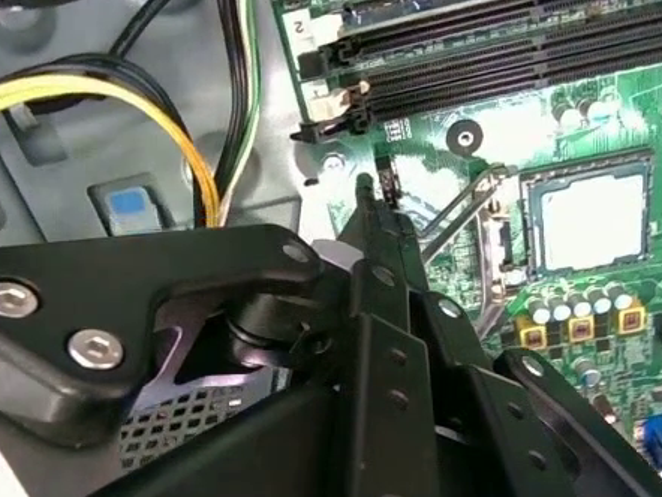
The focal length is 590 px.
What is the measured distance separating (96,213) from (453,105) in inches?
5.29

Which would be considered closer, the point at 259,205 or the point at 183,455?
the point at 183,455

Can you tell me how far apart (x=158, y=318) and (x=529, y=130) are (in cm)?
14.6

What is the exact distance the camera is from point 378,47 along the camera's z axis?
17.6 cm

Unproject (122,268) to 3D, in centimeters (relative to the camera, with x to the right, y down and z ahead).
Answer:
(-3.1, 0.3, 8.7)

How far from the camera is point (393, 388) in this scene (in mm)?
84

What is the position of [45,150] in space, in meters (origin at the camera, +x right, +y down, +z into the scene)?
(-0.101, -0.035, 0.211)

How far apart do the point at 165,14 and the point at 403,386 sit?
0.151 meters

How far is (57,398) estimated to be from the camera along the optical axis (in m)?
0.066

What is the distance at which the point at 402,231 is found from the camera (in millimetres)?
154

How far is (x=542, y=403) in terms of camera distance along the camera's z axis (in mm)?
109

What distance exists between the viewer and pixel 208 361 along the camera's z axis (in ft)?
0.352

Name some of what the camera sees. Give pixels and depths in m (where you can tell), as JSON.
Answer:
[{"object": "cpu", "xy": [587, 216], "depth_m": 0.199}, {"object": "thin wire lever", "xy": [466, 213]}]

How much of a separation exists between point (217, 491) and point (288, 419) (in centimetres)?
1.7

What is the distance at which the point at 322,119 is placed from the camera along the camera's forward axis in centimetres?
17.3

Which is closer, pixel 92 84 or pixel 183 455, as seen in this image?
pixel 183 455

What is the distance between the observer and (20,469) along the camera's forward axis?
2.56 inches

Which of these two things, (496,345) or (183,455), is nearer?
(183,455)
